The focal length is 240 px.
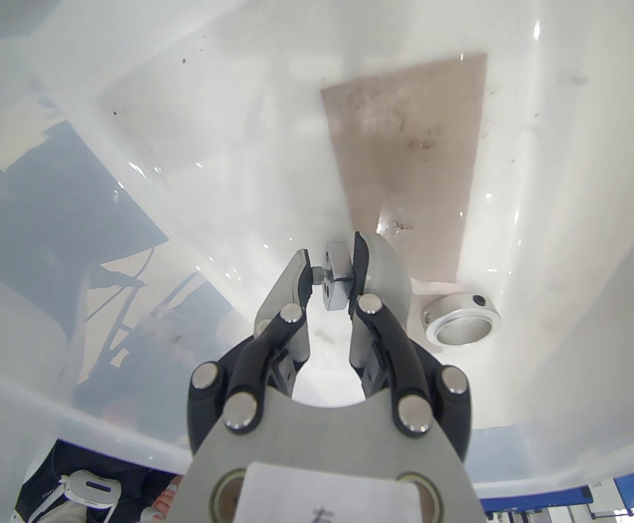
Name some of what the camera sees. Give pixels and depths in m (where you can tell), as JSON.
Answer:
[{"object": "small round metal disc", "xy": [333, 283], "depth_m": 0.114}, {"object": "silver ring collar", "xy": [462, 321]}]

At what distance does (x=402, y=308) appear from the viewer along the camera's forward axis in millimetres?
99

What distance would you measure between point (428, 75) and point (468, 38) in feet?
0.050

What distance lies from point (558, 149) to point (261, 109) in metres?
0.124

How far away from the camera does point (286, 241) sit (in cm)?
13.4

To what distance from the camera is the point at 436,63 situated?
0.256 feet

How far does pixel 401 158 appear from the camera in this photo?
0.100 metres

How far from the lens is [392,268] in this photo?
10.4 cm

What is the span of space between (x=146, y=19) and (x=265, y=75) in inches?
1.68

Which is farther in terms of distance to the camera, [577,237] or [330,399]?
[330,399]

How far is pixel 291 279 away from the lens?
0.346 ft

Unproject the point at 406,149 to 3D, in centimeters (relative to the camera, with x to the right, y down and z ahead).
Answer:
(3.3, -4.0, 9.8)

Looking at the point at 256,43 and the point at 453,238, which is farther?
the point at 453,238

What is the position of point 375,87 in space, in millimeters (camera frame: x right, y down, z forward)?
(17, -57, 83)

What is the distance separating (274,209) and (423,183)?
0.234 ft

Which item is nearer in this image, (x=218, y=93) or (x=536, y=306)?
(x=218, y=93)

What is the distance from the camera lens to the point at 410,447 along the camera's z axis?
0.171 feet

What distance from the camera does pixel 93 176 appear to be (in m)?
0.101
